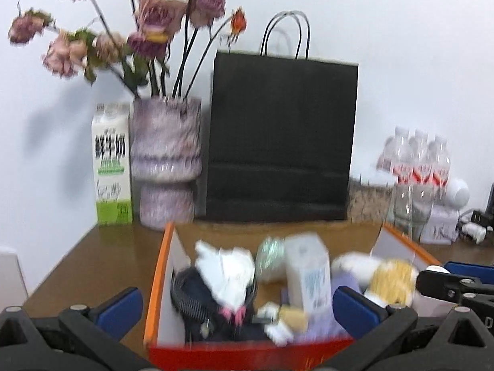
Operator: Depth check: which is nearer the camera, the white tissue at (x=226, y=271) or the cardboard box at (x=257, y=360)?
Robot: The cardboard box
